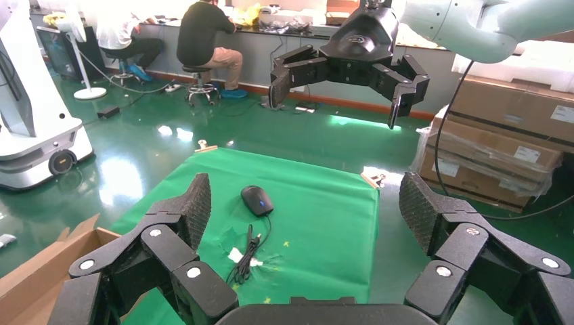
Grasp planning: width of the black mouse, in inches?
=> 2.3in
How far back from the lens is the black mouse, in inches?
=> 28.6in
